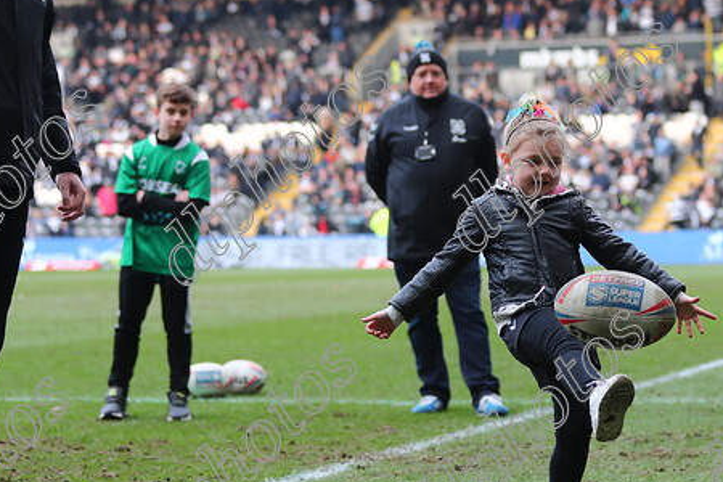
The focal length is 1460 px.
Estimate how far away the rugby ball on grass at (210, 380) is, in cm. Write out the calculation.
Opposite edges: (189, 379), (228, 379)
Physical span ≈ 24.4 cm
Apparent span = 228 - 189 = 39 px
Distance from the camera = focal length × physical span / apparent span = 1460 × 24.4 / 39 = 913.4 cm
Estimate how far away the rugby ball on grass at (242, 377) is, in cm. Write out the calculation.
Opposite edges: (224, 375), (266, 376)
Physical span ≈ 26.8 cm
Apparent span = √((266 - 224)² + (376 - 375)²) = 42 px
Distance from the camera = focal length × physical span / apparent span = 1460 × 26.8 / 42 = 931.6 cm
